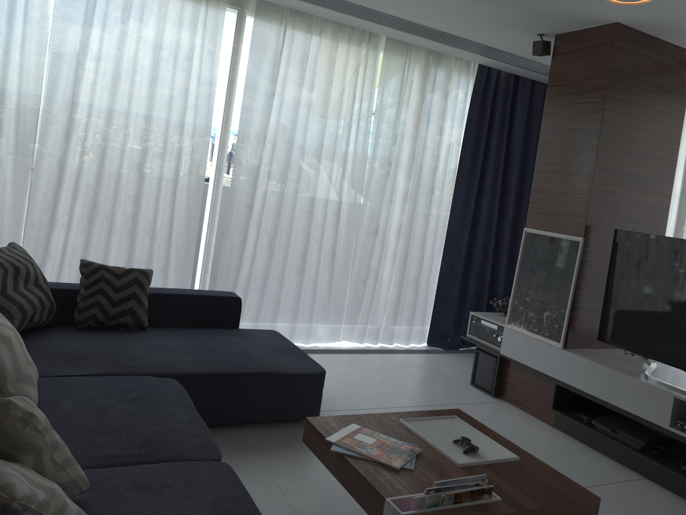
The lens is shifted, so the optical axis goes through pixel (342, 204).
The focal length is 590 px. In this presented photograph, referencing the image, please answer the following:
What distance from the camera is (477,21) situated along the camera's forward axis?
4.05 metres

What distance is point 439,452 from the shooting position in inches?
89.5

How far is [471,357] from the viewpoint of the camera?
203 inches

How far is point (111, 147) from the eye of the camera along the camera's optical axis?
4.01 m

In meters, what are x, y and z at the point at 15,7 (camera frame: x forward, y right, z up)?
(3.63, -2.01, 1.21)

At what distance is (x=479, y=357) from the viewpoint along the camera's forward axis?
430 cm

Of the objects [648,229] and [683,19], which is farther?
[648,229]

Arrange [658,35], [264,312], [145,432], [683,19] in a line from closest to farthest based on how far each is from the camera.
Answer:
[145,432] < [683,19] < [658,35] < [264,312]

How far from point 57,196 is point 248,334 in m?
1.53

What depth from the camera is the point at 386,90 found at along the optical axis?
4.87 meters

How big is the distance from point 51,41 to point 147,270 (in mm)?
1613

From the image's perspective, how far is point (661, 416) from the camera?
3.06 meters

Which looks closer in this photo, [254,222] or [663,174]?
[663,174]

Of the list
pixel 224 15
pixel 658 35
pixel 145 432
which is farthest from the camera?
pixel 224 15

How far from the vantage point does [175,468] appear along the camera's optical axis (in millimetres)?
1943

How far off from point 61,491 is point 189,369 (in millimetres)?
1460

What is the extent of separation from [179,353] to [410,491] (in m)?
1.56

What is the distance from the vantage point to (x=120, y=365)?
278 cm

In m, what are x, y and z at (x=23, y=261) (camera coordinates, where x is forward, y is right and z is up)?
(3.07, -1.66, -0.30)

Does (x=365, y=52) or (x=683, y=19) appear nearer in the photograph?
(x=683, y=19)

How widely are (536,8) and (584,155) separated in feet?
3.16

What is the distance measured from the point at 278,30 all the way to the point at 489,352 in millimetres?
2795

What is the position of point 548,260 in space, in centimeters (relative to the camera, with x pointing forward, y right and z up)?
(389, 135, -37)
